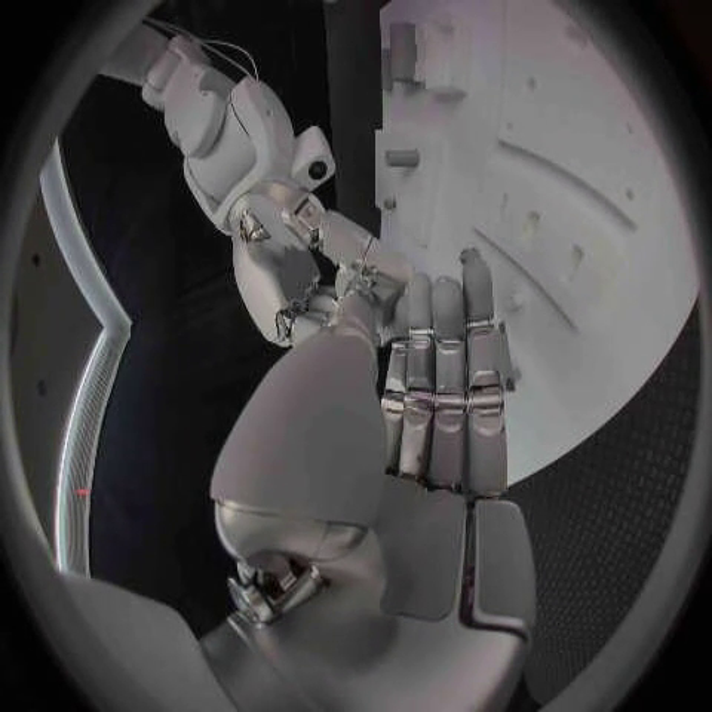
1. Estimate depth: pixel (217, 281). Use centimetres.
~127 centimetres
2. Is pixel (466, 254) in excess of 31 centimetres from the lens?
No
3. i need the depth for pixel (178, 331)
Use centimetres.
~101 centimetres
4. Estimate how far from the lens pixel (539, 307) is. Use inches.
~5 inches
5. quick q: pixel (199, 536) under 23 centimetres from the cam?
No
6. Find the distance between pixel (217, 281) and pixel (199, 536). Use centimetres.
~134 centimetres
